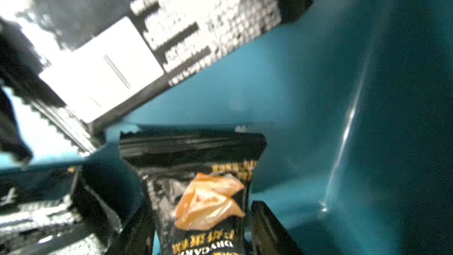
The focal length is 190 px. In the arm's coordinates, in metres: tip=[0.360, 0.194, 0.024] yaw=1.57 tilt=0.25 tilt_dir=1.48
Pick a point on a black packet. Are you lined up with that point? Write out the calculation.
Black packet: pixel (193, 168)
Spot straight below the gripper: (207, 216)
Offset right in the picture: about -0.006 m
Offset up in the picture: about 0.032 m
Picture right, in the arm's axes = (cos(yaw), sin(yaw)) = (cos(1.57), sin(1.57)) = (0.001, 1.000)
Picture up, in the arm's axes = (-sin(yaw), cos(yaw)) = (-1.000, 0.001)
Move = offset right * picture right + offset up * picture up = -0.006 * (0.001, 1.000) + 0.032 * (-1.000, 0.001) = (-0.032, -0.006) m
Goal = tip + move = (0.360, 0.194) + (-0.032, -0.006) = (0.328, 0.188) m
Length of the move = sqrt((-0.032)^2 + (-0.006)^2) = 0.033 m
Lined up (within 0.02 m)? 0.033 >= 0.02, so no
